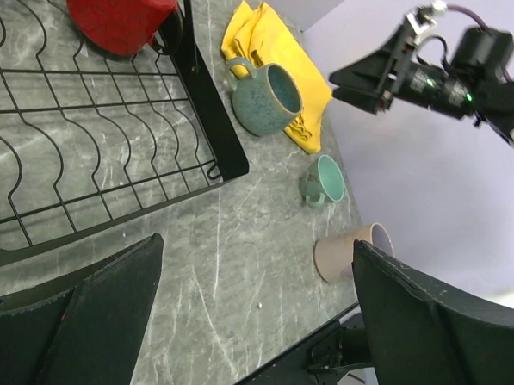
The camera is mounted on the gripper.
Putting the small teal mug at [266, 96] and the red cup at [120, 24] in a lunchbox without changing their sideways order in the image, on which side does the red cup at [120, 24] end up: left or right? Answer: Left.
If the red cup at [120, 24] and the small teal mug at [266, 96] swapped places, would the red cup at [120, 24] end up closer to the camera than it is now? Answer: No.
If the camera's near clipping plane were pushed steadily outward, which of the small teal mug at [266, 96] or the red cup at [120, 24] would get clipped first? Answer: The red cup.
